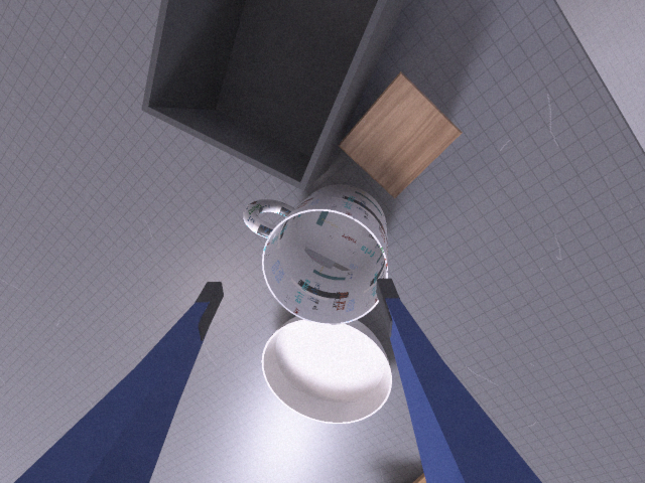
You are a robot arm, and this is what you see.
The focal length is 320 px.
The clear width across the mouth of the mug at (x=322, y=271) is 3.1 in.
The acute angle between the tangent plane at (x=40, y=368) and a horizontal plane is 0°.
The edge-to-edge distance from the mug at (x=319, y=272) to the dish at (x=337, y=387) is 1.5 in.
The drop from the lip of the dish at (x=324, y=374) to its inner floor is 0.8 in.
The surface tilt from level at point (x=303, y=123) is 0°.
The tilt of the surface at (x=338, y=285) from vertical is 1°.
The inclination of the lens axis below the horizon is 66°.
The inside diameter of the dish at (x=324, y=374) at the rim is 4.8 in.
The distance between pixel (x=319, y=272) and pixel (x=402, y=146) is 5.1 in.
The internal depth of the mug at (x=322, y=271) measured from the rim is 3.1 in.
